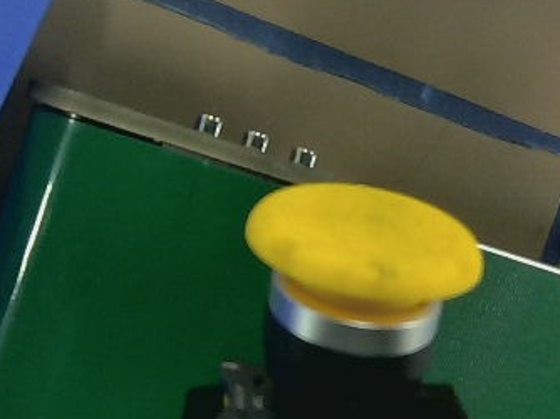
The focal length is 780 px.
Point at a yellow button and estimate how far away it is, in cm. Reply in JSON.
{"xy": [371, 253], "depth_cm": 14.0}
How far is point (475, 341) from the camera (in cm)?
22.8
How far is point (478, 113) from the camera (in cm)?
30.2
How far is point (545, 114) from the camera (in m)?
0.311
